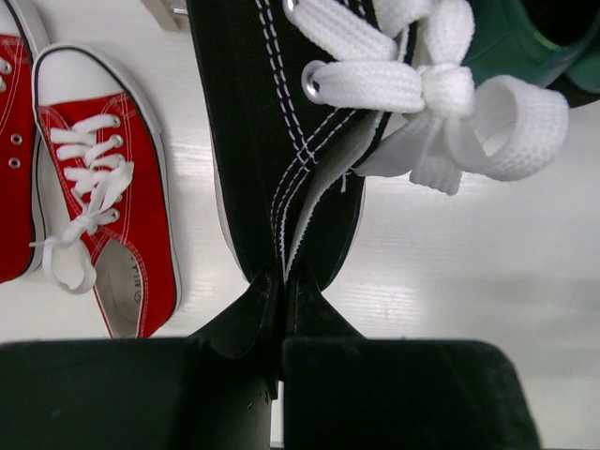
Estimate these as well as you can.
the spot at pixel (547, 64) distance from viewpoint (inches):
9
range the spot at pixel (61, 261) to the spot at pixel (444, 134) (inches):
14
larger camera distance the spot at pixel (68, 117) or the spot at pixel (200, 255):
spot at pixel (200, 255)
